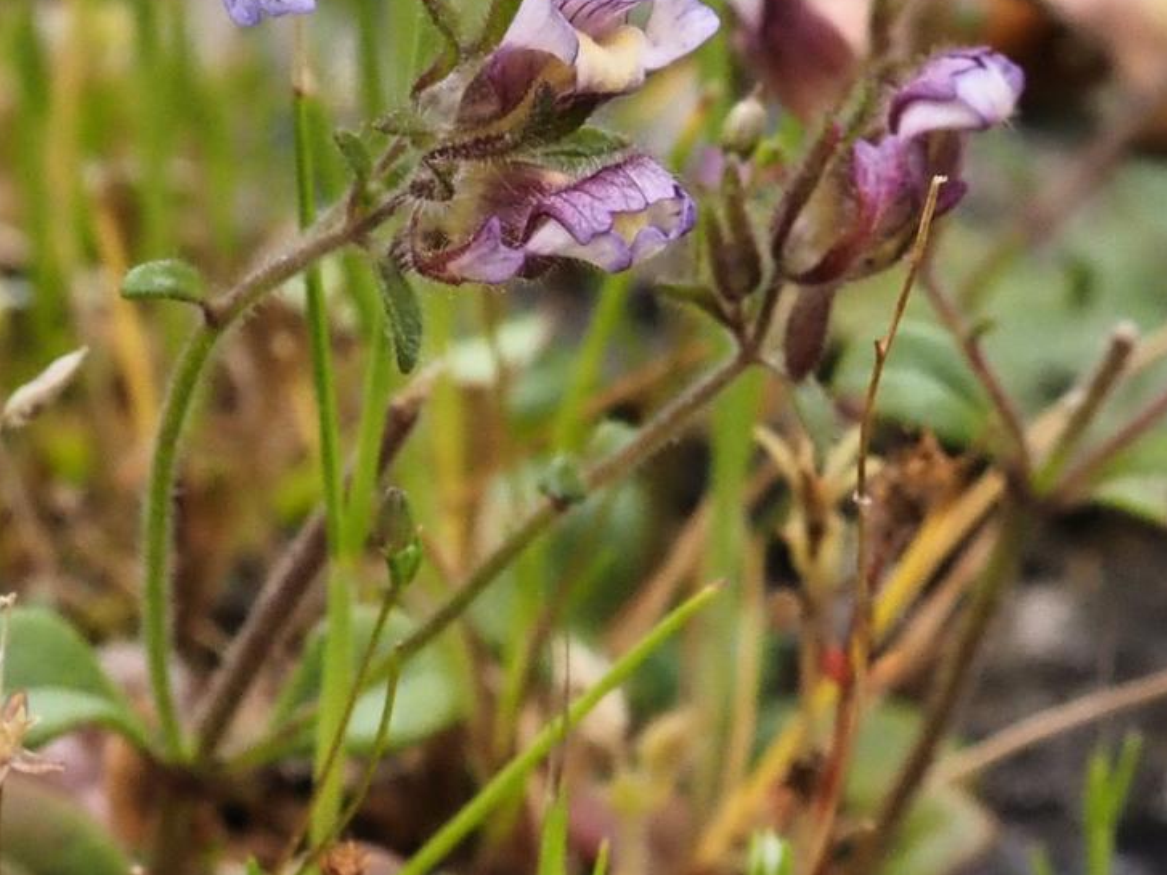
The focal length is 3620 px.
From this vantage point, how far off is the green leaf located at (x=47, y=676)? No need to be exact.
around 0.15 meters
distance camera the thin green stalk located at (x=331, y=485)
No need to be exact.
around 0.13 meters
